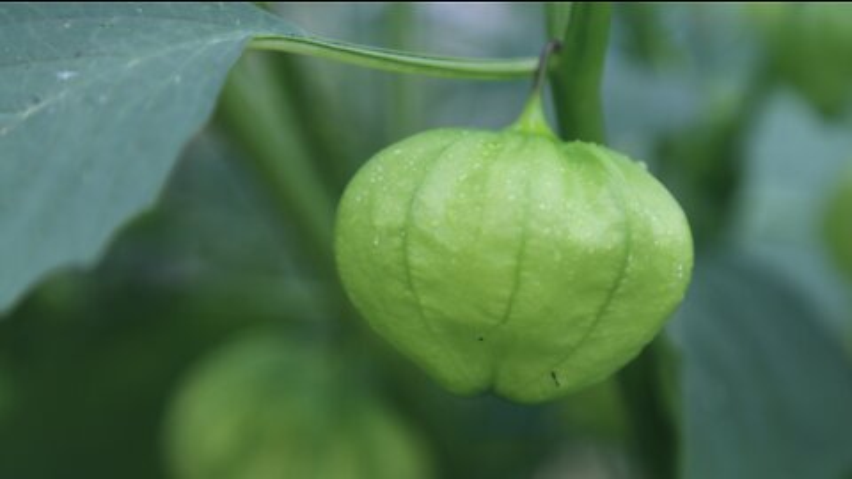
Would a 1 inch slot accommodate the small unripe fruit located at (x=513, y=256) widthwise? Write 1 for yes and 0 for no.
0
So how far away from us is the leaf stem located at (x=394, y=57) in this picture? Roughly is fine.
10 inches
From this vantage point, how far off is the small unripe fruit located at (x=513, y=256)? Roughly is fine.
10 inches
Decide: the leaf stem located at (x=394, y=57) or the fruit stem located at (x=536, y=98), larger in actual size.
the leaf stem
